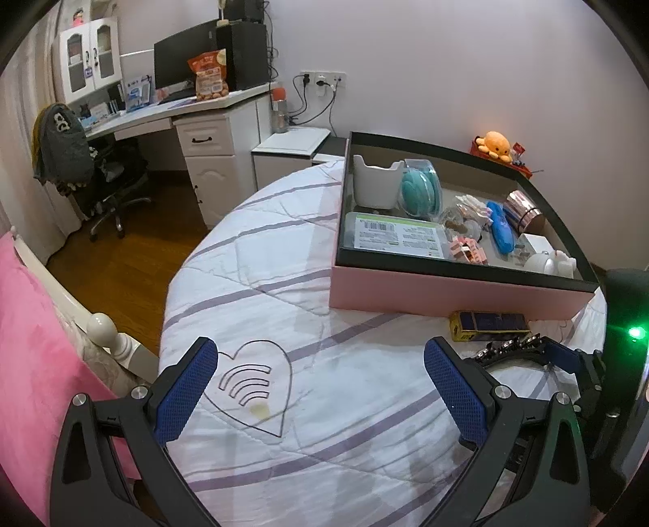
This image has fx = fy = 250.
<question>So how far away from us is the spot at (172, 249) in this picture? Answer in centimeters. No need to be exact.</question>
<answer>122 cm.</answer>
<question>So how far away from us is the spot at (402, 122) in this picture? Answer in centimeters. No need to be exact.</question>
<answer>112 cm.</answer>
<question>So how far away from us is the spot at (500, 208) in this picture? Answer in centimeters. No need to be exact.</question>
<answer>29 cm.</answer>
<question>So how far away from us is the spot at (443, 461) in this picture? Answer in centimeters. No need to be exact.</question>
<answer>10 cm.</answer>
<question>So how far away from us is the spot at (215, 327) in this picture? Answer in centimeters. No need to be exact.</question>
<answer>17 cm.</answer>
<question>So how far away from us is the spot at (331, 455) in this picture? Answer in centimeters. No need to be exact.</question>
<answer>11 cm.</answer>
